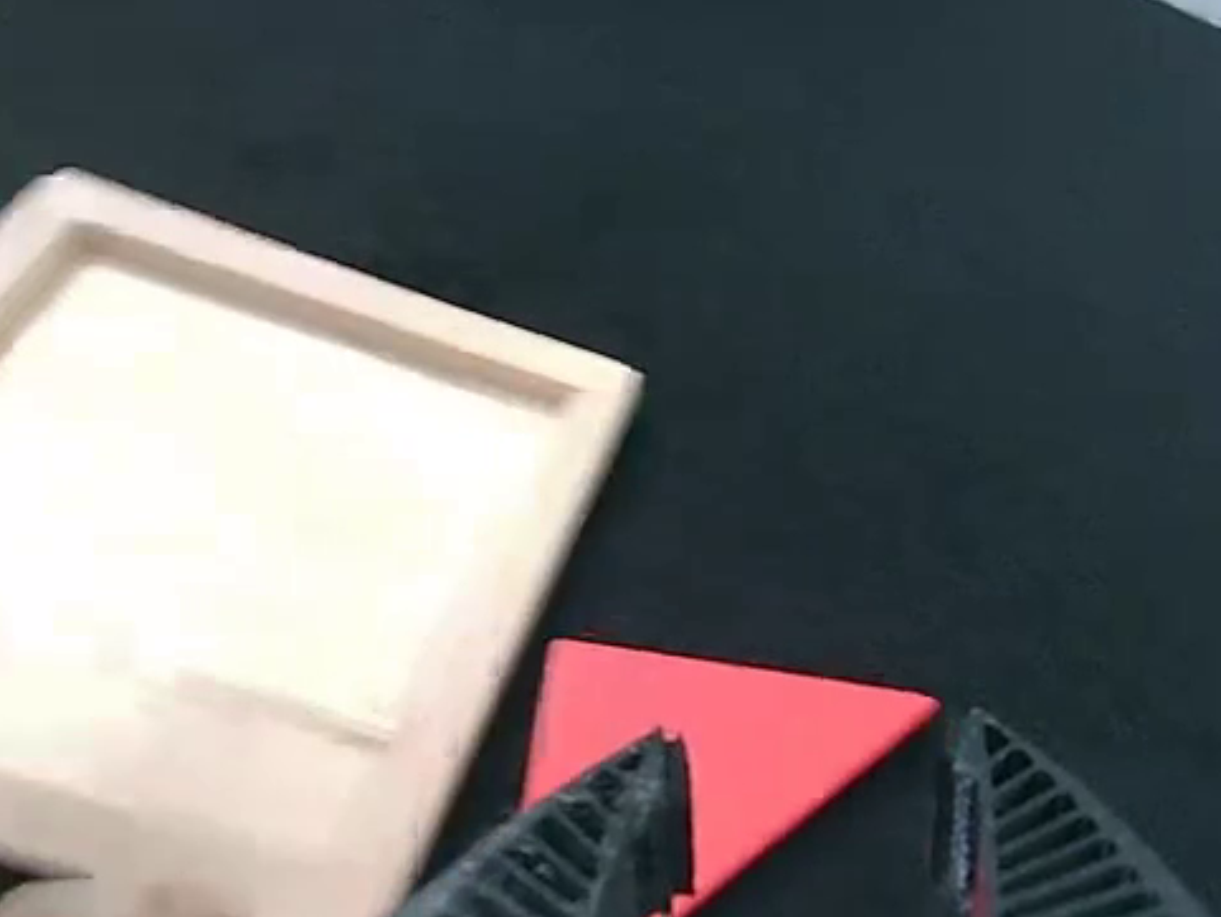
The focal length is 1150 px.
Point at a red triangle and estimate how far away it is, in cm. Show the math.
Position in the image: (720, 751)
Opposite edges: (706, 904), (743, 666)
Size in pixels = √((743 - 706)² + (904 - 666)²) = 241 px
True size ≈ 4.0 cm
Distance = focal length × true size / size in pixels = 1150 × 4.0 / 241 = 19.1 cm
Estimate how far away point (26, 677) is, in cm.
17.5
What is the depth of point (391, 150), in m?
0.251
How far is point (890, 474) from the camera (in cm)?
23.6
